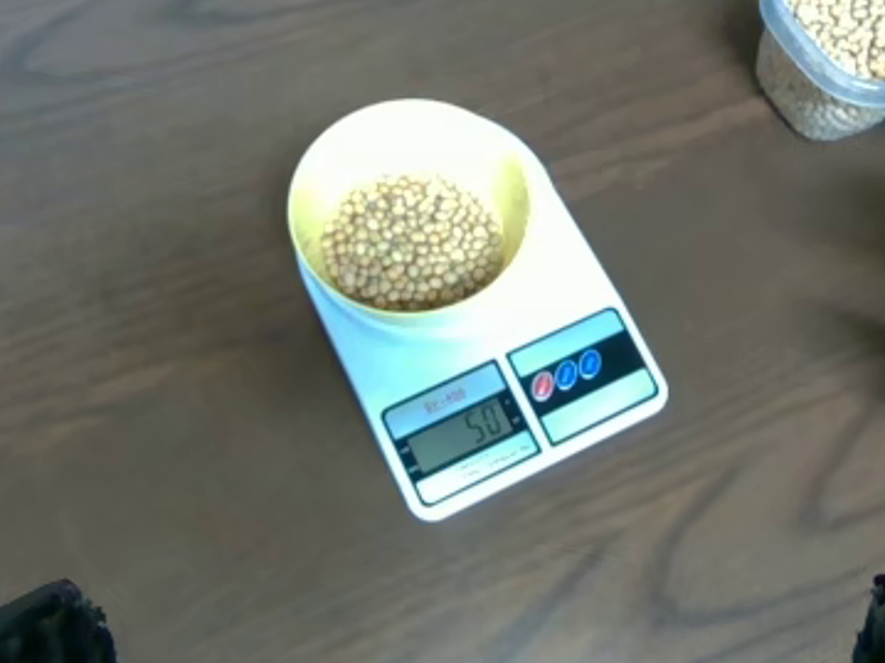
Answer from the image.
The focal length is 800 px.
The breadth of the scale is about 149 millimetres.
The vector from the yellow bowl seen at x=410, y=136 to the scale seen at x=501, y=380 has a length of 136 millimetres.
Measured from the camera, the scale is 424 millimetres away.
